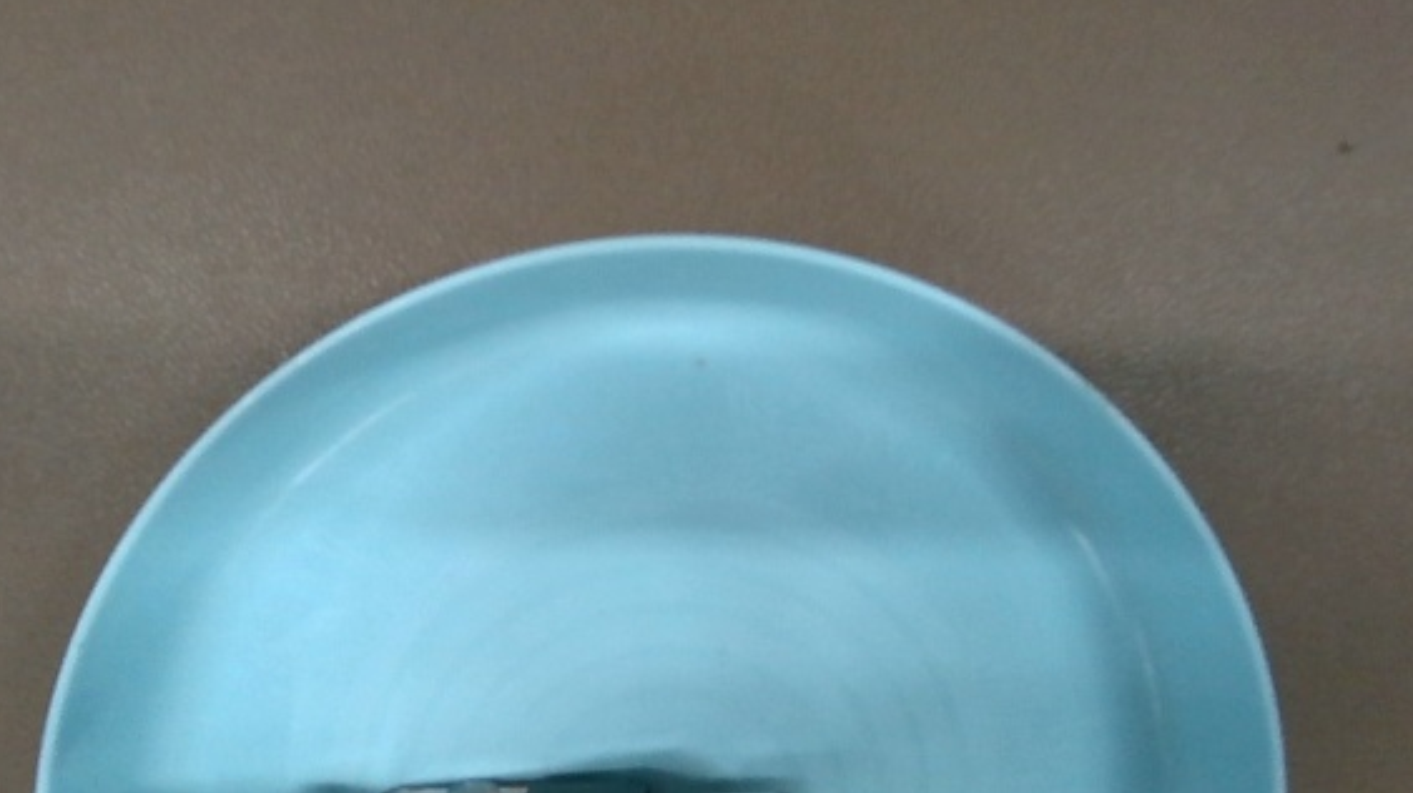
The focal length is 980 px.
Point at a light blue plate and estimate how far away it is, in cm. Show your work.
Pixel: (721, 508)
Opposite edges: (63, 668), (1263, 668)
Size in pixels = 1263 - 63 = 1200 px
Real size ≈ 17.3 cm
Distance = focal length × real size / size in pixels = 980 × 17.3 / 1200 = 14.1 cm
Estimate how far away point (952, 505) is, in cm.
15.0
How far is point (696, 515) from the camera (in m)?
0.149
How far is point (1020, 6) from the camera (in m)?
0.151
